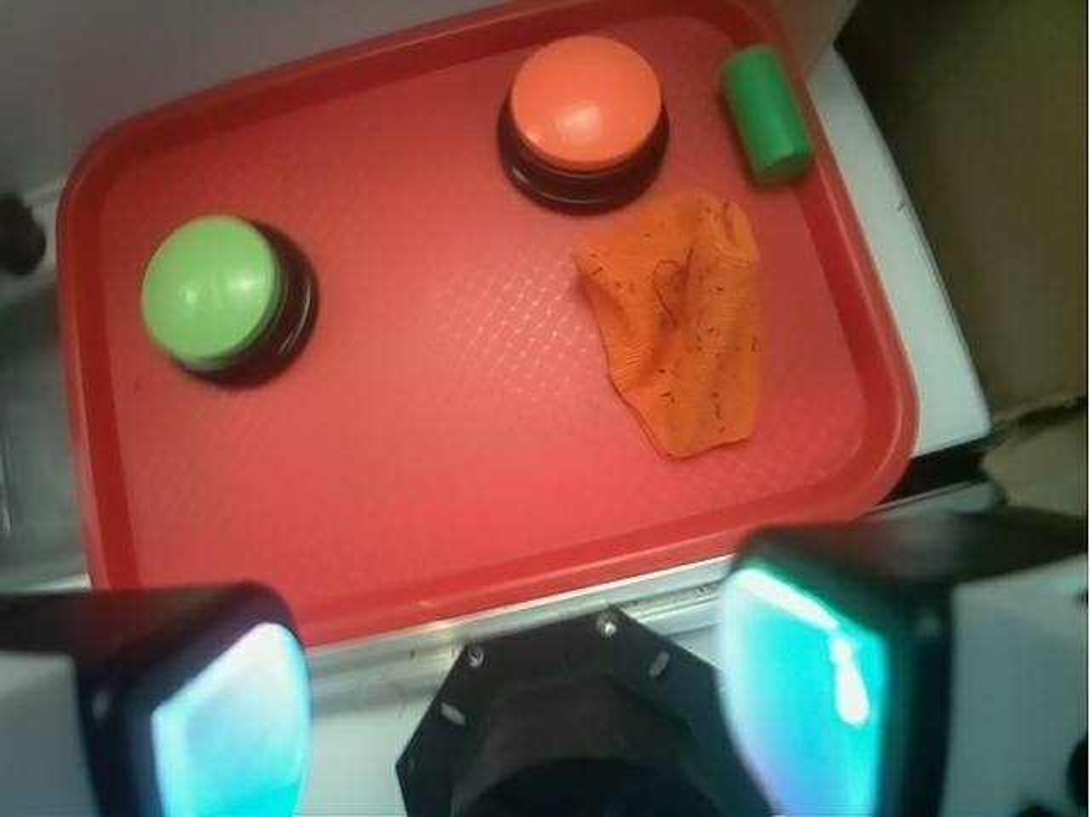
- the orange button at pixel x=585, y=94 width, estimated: 7.3 centimeters.
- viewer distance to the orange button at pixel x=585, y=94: 26.8 centimeters.
